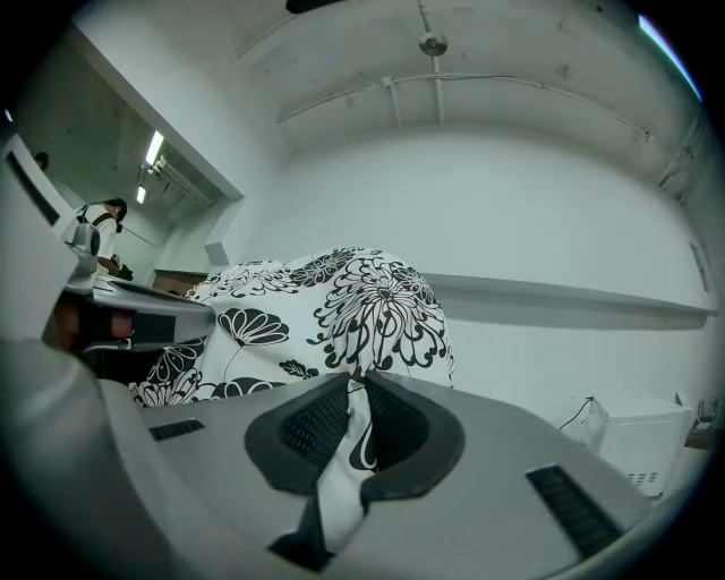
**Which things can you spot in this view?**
I can see black and white floral fabric, a grey gripper with dark pads, a white boxy appliance, a long ledge on the wall, ceiling lights and a person in the background.

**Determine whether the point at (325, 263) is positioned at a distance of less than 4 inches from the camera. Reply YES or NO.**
NO

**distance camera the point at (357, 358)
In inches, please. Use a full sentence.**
In camera coordinates, the point at (357, 358) has a depth of 4.4 inches.

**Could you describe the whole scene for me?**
A grey gripper with dark textured pads is holding part of a bulky piece of floral-patterned fabric in a room with pale walls. Pipes run along the ceiling, and a white boxy appliance sits off to the right. On the left, someone in a white top with dark straps stands in the background near some lit ceiling lights.

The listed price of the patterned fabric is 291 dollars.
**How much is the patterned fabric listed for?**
It is listed at 291 dollars.

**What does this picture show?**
A wide-angle view from a gripper shows it pinching a piece of black and white floral fabric in a plain white room.

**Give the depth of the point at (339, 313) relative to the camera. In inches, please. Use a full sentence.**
From the viewpoint of this photo, the point at (339, 313) is 5.4 inches away.

